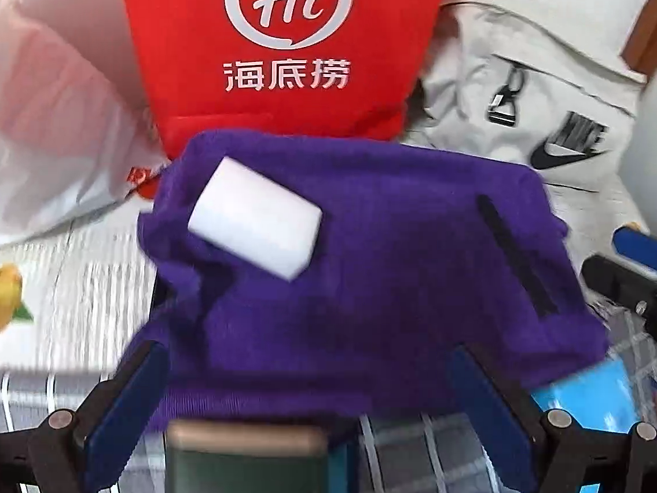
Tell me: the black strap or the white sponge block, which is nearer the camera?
The white sponge block
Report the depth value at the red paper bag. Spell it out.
Twenty-one centimetres
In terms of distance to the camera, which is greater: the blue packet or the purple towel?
The purple towel
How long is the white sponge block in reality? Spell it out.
Eight centimetres
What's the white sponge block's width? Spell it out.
Six centimetres
